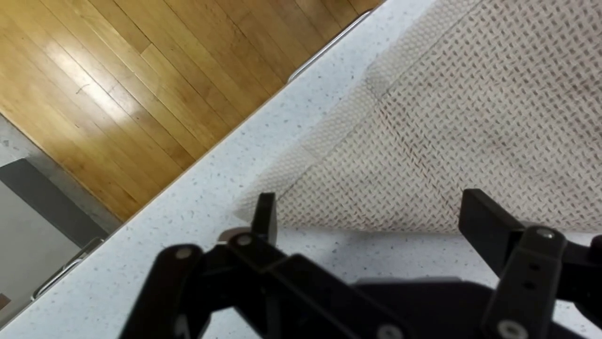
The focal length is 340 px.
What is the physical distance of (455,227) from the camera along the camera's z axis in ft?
0.734

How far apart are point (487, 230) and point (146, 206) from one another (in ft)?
0.710

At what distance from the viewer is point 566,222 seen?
0.712ft

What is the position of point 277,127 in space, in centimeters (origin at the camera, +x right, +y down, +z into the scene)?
(-1.7, -2.4, 21.6)

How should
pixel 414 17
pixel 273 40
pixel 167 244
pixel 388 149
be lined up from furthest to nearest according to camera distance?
pixel 273 40 → pixel 167 244 → pixel 388 149 → pixel 414 17

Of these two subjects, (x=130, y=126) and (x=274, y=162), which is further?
(x=130, y=126)

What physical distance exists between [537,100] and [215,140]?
104.7 cm

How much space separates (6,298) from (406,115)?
1.399 meters

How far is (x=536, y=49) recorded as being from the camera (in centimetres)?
18.2

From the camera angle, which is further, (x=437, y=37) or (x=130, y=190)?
(x=130, y=190)

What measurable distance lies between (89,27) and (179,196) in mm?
1080

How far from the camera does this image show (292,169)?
0.697 ft

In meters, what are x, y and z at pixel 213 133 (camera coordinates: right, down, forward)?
(-0.300, -0.106, 1.138)

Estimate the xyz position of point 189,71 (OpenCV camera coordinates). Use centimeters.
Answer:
(-35.6, -29.3, 107.0)

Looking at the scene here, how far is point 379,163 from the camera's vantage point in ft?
0.692

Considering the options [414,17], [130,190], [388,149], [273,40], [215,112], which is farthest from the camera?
[130,190]

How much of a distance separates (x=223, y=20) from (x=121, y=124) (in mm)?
500

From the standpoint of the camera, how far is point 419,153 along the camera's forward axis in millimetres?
209

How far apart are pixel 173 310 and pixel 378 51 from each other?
0.167m

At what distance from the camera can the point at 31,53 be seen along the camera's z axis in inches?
43.01

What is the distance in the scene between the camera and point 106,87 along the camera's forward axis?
1115 mm

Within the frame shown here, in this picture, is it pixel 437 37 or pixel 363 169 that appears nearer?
pixel 437 37

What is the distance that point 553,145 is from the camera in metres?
0.199
